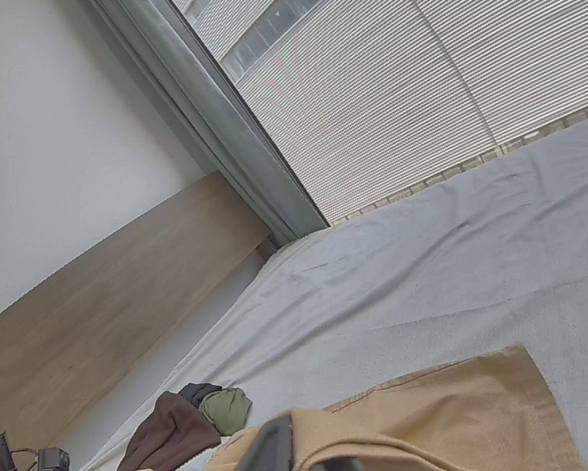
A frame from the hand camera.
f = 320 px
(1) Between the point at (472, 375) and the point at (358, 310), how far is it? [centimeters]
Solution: Approximately 31.5 cm
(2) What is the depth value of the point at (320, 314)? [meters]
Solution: Approximately 0.725 m
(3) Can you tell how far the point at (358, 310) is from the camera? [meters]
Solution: Approximately 0.635 m
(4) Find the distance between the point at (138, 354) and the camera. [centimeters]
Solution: Approximately 94.3 cm
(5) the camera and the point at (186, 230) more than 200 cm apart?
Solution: No
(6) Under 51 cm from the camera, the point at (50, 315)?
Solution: No
